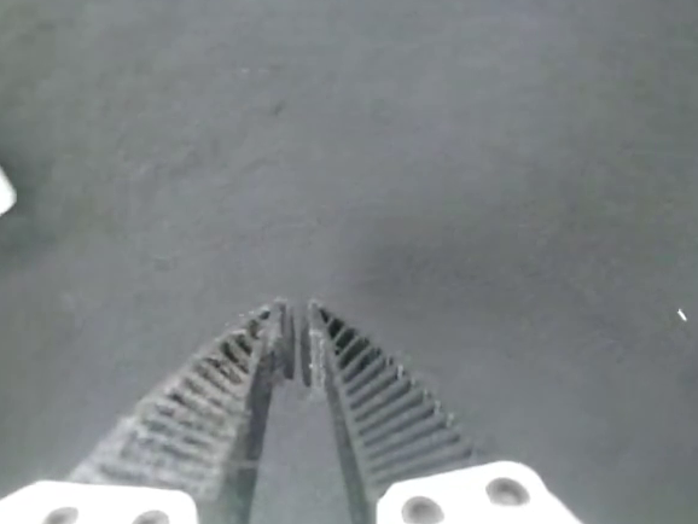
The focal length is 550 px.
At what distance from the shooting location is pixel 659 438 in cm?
16.6

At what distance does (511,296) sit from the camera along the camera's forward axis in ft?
0.518

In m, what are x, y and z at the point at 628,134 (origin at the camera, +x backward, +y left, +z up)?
(-0.154, -0.078, 0.036)

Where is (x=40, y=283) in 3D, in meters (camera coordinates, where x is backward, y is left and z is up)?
(-0.151, 0.085, -0.006)

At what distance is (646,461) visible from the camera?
0.166 m

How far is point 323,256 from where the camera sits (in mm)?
154

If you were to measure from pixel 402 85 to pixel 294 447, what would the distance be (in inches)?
4.19

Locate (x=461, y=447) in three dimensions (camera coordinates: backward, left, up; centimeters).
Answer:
(-8.7, -1.8, -2.9)

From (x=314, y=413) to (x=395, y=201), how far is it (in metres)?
0.065

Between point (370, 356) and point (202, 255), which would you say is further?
point (202, 255)

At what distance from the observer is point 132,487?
0.076 meters

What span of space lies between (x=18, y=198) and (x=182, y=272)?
0.048m

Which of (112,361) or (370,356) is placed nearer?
(370,356)

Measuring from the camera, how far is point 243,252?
152 mm

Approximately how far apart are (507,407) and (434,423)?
0.259 feet

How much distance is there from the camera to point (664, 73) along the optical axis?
0.153m

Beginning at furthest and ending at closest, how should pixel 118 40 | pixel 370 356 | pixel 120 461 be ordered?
pixel 118 40 → pixel 370 356 → pixel 120 461

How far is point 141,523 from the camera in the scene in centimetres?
7.2

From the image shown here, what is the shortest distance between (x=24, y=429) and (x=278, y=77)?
0.122 metres

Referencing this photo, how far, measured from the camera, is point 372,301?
0.511 feet

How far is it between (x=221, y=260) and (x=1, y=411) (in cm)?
7.5

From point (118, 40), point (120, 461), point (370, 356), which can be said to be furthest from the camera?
point (118, 40)
